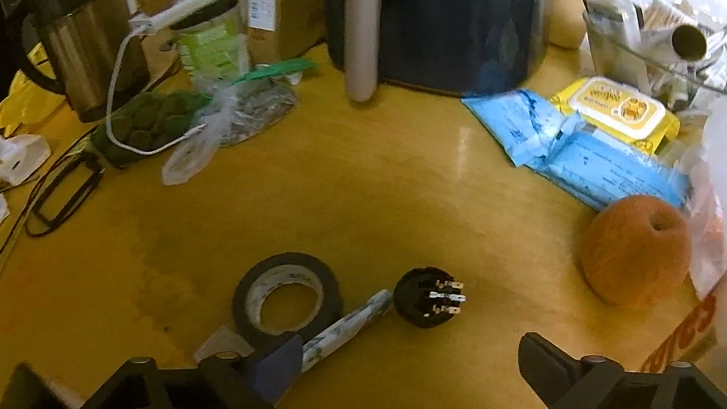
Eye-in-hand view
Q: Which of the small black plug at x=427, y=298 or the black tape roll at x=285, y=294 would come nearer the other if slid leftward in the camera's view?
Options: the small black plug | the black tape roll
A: the small black plug
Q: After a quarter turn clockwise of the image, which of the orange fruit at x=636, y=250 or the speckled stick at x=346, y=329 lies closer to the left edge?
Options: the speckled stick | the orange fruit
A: the speckled stick
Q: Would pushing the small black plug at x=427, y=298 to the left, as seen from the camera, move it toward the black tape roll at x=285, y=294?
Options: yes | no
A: yes
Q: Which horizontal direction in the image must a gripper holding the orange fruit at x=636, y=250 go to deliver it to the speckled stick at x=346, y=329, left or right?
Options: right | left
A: left
